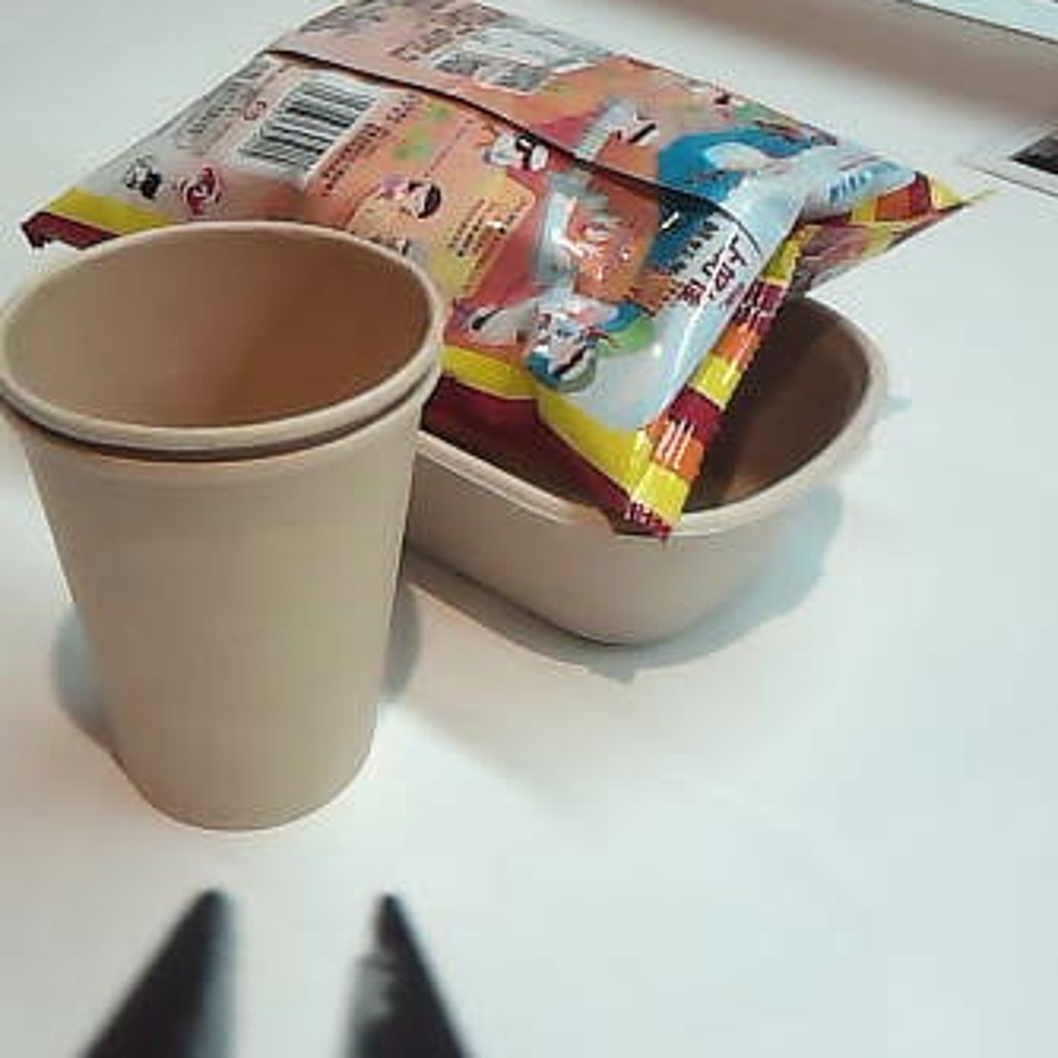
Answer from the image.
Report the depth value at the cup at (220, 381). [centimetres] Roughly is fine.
Approximately 29 cm.
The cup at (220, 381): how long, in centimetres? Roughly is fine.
Approximately 11 cm.
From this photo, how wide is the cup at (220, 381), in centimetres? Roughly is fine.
Approximately 6 cm.
